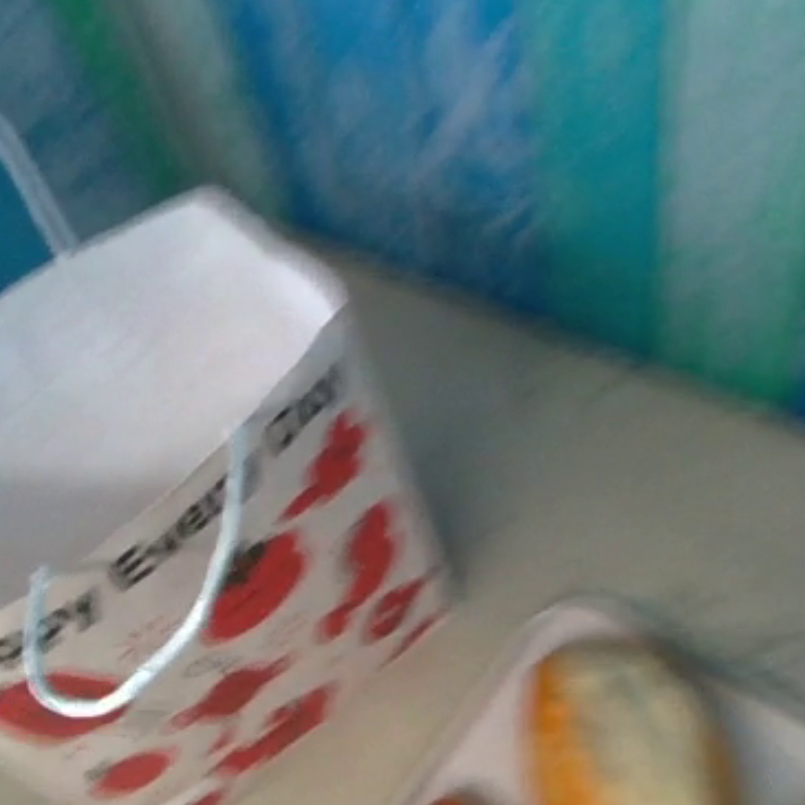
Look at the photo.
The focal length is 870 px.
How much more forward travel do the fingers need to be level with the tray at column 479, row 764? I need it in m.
about 0.249 m
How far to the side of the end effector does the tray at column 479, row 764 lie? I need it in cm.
4.6 cm to the right
